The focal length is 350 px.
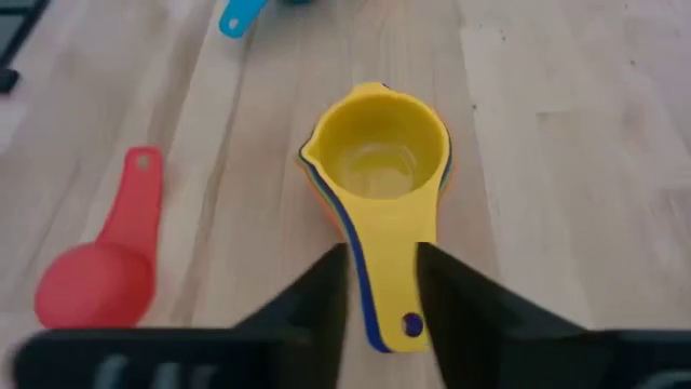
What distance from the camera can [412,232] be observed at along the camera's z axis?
0.162 meters

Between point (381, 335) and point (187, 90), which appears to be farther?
point (187, 90)

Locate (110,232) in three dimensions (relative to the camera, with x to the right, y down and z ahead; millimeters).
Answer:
(-160, 24, 235)

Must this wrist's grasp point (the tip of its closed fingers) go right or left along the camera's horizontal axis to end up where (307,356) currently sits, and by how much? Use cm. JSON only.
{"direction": "left", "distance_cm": 1.6}

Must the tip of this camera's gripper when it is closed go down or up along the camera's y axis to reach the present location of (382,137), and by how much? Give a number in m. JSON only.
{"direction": "up", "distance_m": 0.055}

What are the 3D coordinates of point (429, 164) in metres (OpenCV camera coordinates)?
(0.046, -0.018, 0.195)

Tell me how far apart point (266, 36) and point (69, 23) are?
0.678 ft

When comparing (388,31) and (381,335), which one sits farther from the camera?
(388,31)

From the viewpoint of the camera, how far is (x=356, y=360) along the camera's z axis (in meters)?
0.194

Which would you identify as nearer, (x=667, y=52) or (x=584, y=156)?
(x=584, y=156)

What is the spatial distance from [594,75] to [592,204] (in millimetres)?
117

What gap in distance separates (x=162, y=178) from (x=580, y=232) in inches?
11.27

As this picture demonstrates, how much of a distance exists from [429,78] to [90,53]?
311 mm

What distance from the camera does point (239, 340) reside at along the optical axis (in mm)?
35

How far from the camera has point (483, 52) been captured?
291mm

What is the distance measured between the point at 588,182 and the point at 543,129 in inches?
1.91

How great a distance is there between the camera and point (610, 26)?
0.295m

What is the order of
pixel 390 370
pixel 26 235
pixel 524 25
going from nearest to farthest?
pixel 390 370, pixel 26 235, pixel 524 25

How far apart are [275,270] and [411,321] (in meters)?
0.099

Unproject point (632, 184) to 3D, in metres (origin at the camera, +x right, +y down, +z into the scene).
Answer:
(0.190, -0.008, 0.230)

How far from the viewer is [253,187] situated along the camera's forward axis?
9.73 inches

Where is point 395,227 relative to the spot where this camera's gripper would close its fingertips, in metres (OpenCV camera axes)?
(0.012, -0.004, 0.054)

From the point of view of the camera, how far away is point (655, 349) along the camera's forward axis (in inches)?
1.35

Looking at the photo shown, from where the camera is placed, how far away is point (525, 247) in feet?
0.708

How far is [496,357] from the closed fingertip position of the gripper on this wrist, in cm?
5.3

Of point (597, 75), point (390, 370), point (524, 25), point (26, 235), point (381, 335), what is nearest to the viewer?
point (381, 335)

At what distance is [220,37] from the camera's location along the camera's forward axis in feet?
1.052
